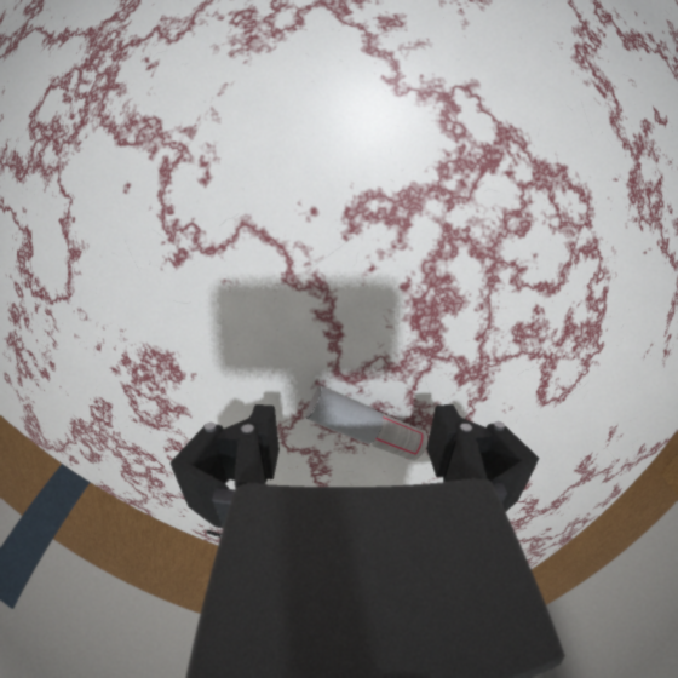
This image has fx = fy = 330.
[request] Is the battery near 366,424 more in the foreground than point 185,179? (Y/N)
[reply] N
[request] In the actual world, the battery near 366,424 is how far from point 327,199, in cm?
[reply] 10.7 cm
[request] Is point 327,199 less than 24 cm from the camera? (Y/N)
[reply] Y
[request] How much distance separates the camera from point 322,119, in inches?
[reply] 4.5 in
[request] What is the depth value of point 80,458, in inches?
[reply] 8.3 in
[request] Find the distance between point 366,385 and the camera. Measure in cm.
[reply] 16.7 cm
